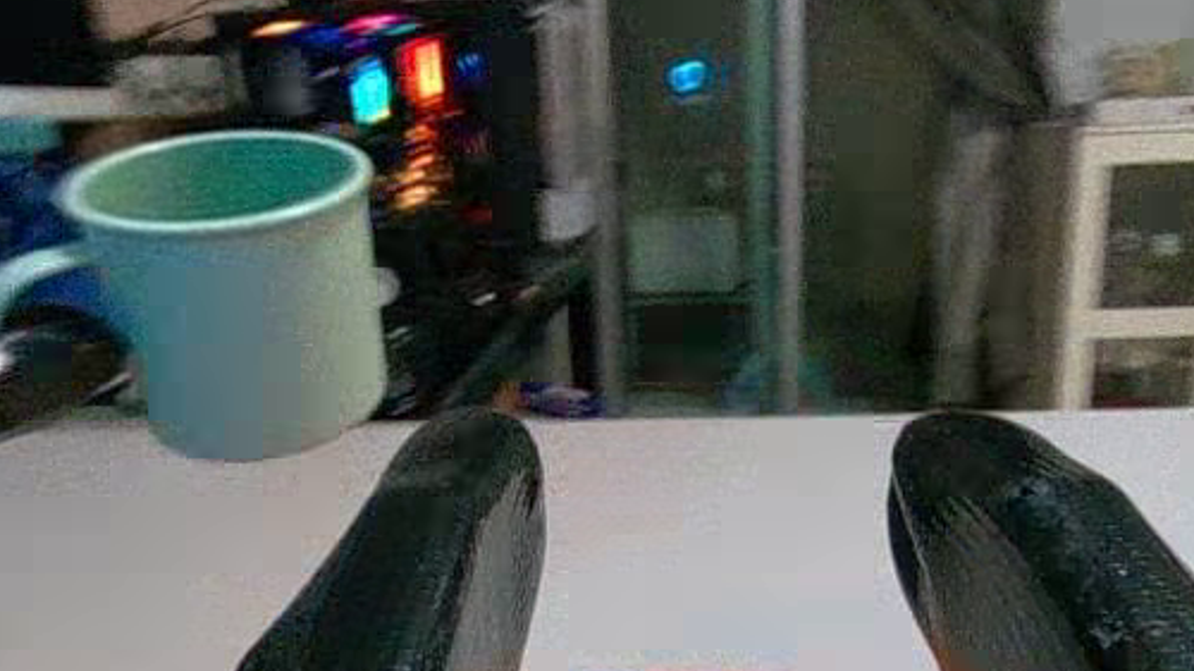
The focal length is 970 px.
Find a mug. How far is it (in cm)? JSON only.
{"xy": [228, 249], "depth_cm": 24.9}
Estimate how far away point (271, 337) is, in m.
0.265
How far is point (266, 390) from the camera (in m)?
0.271
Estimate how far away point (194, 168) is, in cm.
29.6
